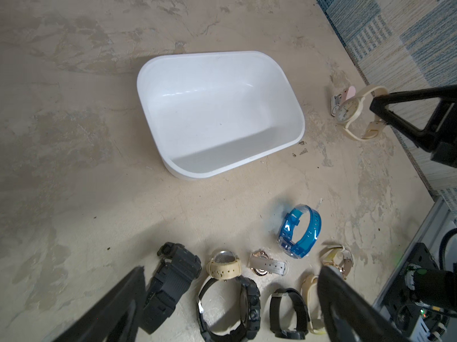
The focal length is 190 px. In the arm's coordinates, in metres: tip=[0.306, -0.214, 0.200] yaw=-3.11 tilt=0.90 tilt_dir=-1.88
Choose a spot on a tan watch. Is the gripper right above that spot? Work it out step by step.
Tan watch: at (223, 268)
Spot straight below the gripper: (187, 258)
Error right in the image: about 0.043 m
Error up in the image: about -0.011 m
Image right, in the arm's axes = (cos(yaw), sin(yaw)) = (cos(-3.11), sin(-3.11)) = (-1.000, -0.032)
Image up, in the arm's axes = (-sin(yaw), cos(yaw)) = (0.032, -1.000)
Move = error right * image right + error up * image up = 0.043 * (-1.000, -0.032) + (-0.011) * (0.032, -1.000) = (-0.043, 0.010) m
New position = tip + move = (0.306, -0.214) + (-0.043, 0.010) = (0.263, -0.204) m
Distance to move = sqrt((-0.043)^2 + 0.010^2) = 0.044 m
Lined up (within 0.02 m)? 0.044 >= 0.02, so no
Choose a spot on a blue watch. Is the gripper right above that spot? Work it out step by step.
Blue watch: at (296, 250)
Spot straight below the gripper: (187, 258)
Error right in the image: about 0.153 m
Error up in the image: about 0.005 m
Image right, in the arm's axes = (cos(yaw), sin(yaw)) = (cos(-3.11), sin(-3.11)) = (-1.000, -0.032)
Image up, in the arm's axes = (-sin(yaw), cos(yaw)) = (0.032, -1.000)
Move = error right * image right + error up * image up = 0.153 * (-1.000, -0.032) + 0.005 * (0.032, -1.000) = (-0.153, -0.010) m
New position = tip + move = (0.306, -0.214) + (-0.153, -0.010) = (0.153, -0.224) m
Distance to move = sqrt((-0.153)^2 + (-0.010)^2) = 0.153 m
Lined up (within 0.02 m)? 0.153 >= 0.02, so no
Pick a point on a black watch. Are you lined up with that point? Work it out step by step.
Black watch: at (178, 271)
Spot straight below the gripper: (187, 258)
Error right in the image: about -0.010 m
Error up in the image: about -0.010 m
Image right, in the arm's axes = (cos(yaw), sin(yaw)) = (cos(-3.11), sin(-3.11)) = (-1.000, -0.032)
Image up, in the arm's axes = (-sin(yaw), cos(yaw)) = (0.032, -1.000)
Move = error right * image right + error up * image up = -0.010 * (-1.000, -0.032) + (-0.010) * (0.032, -1.000) = (0.010, 0.010) m
New position = tip + move = (0.306, -0.214) + (0.010, 0.010) = (0.316, -0.204) m
Distance to move = sqrt(0.010^2 + 0.010^2) = 0.014 m
Lined up (within 0.02 m)? 0.014 < 0.02, so yes
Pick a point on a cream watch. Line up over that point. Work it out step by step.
Cream watch: at (374, 128)
Spot straight below the gripper: (187, 258)
Error right in the image: about 0.221 m
Error up in the image: about 0.147 m
Image right, in the arm's axes = (cos(yaw), sin(yaw)) = (cos(-3.11), sin(-3.11)) = (-1.000, -0.032)
Image up, in the arm's axes = (-sin(yaw), cos(yaw)) = (0.032, -1.000)
Move = error right * image right + error up * image up = 0.221 * (-1.000, -0.032) + 0.147 * (0.032, -1.000) = (-0.216, -0.154) m
New position = tip + move = (0.306, -0.214) + (-0.216, -0.154) = (0.090, -0.368) m
Distance to move = sqrt((-0.216)^2 + (-0.154)^2) = 0.265 m
Already lined up (within 0.02 m)? 0.265 >= 0.02, so no
